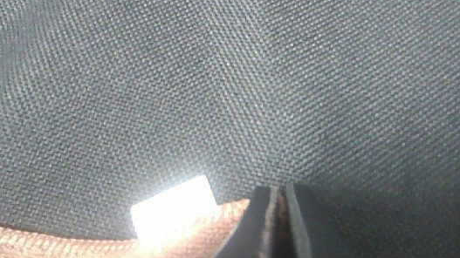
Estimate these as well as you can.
<question>How much jaw opening does the small white tag require? Tell me briefly.</question>
<answer>About 0.4 inches across.</answer>
<question>What's the camera depth reading for the small white tag? Answer in a sentence.</question>
<answer>I'd estimate 5.0 inches.</answer>
<question>how long is the thing, the small white tag
Tell me briefly.</question>
<answer>Approximately 1.0 inches.</answer>
